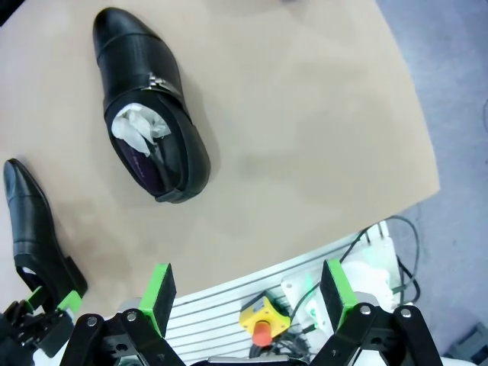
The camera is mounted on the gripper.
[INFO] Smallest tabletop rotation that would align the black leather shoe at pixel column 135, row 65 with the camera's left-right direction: 67 degrees
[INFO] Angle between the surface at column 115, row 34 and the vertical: 74 degrees
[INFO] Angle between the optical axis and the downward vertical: 14 degrees
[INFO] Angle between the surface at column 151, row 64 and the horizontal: 59 degrees
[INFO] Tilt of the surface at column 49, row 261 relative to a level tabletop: 88 degrees
